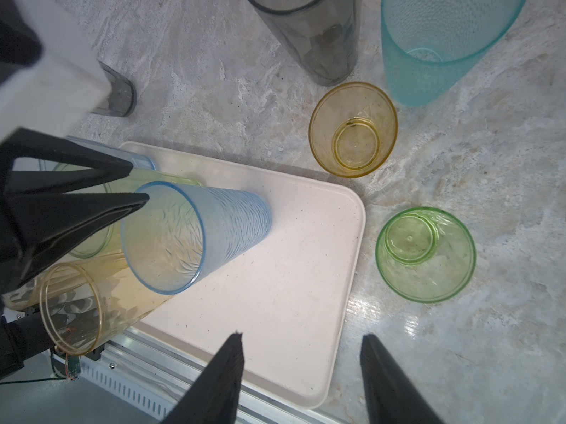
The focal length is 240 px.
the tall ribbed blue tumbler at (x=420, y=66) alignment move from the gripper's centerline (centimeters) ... 7.4 right / 9.8 up
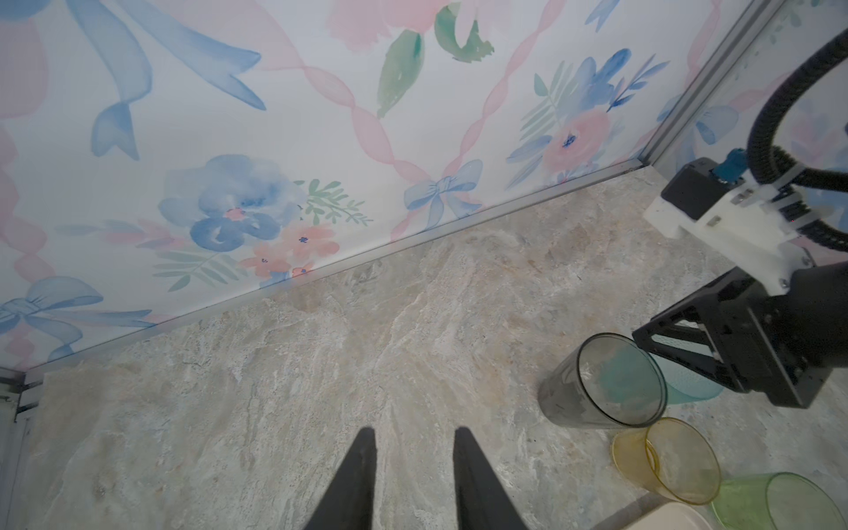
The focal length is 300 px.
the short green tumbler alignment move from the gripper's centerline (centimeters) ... 34.6 right / 26.4 down
